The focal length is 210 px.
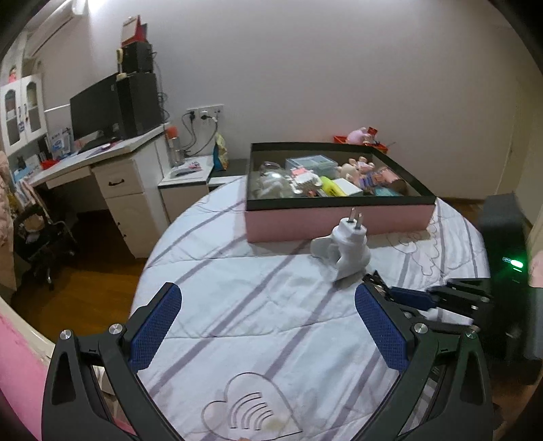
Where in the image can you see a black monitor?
[95,107]

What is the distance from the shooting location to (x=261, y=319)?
0.172 metres

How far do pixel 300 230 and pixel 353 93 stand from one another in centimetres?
133.6

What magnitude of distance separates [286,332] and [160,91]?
4.848ft

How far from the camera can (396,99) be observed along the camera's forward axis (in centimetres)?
110.0

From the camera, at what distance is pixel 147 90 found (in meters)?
0.876

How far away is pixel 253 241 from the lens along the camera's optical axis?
254 mm

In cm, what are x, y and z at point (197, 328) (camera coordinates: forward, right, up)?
(16.2, -6.1, -9.4)

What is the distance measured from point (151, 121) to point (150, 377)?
126.9cm

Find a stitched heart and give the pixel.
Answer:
(256, 410)

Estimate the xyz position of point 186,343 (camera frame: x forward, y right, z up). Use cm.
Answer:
(14.9, -6.9, -10.3)

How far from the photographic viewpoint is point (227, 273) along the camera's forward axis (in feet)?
0.704

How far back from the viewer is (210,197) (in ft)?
1.132

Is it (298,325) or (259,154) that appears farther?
(259,154)

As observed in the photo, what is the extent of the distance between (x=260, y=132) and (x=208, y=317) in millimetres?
1292

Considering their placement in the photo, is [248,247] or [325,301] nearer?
[325,301]

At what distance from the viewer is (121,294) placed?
3.135ft

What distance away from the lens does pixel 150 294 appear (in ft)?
0.620

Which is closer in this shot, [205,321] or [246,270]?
[205,321]
